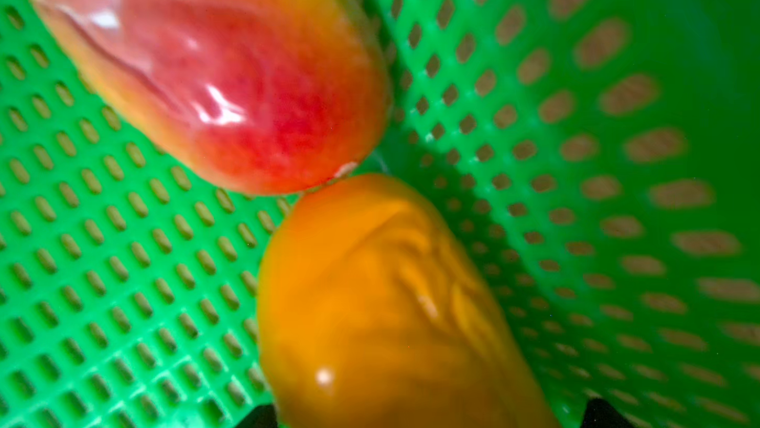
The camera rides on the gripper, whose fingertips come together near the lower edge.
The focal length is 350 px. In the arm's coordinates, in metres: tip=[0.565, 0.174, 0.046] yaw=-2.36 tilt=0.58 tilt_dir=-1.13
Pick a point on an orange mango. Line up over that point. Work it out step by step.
Orange mango: at (402, 322)
Going straight down, the gripper lands at: (423, 421)
Error right in the image ~ -0.009 m
Error up in the image ~ 0.027 m
Image right, in the arm's axes = (cos(yaw), sin(yaw)) = (cos(-2.36), sin(-2.36)) = (-0.710, -0.704)
Image up, in the arm's axes = (-sin(yaw), cos(yaw)) = (0.704, -0.710)
Move = error right * image right + error up * image up = -0.009 * (-0.710, -0.704) + 0.027 * (0.704, -0.710) = (0.025, -0.013) m
New position = tip + move = (0.565, 0.174) + (0.025, -0.013) = (0.590, 0.161) m
Length of the move = sqrt(0.025**2 + (-0.013)**2) = 0.028 m
Lined up to begin with (within 0.02 m)? 0.028 >= 0.02, so no
